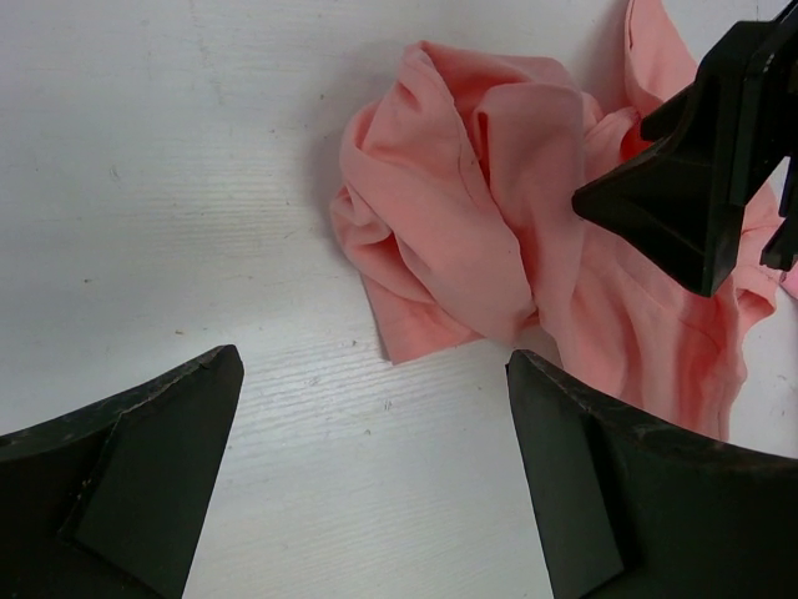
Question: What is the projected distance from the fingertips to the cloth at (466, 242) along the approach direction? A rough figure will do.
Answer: 0.09 m

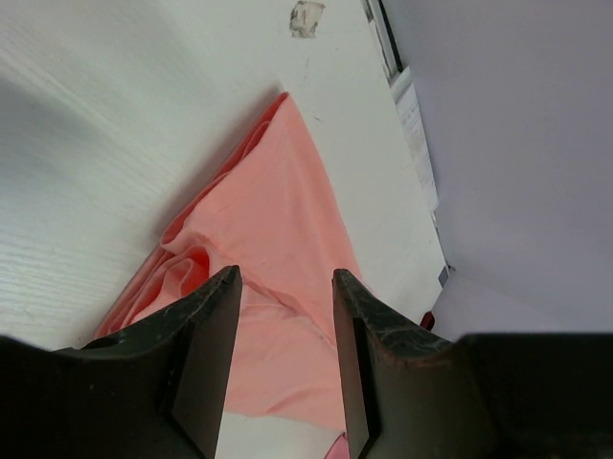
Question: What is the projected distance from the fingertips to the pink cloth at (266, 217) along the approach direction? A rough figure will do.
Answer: 0.10 m

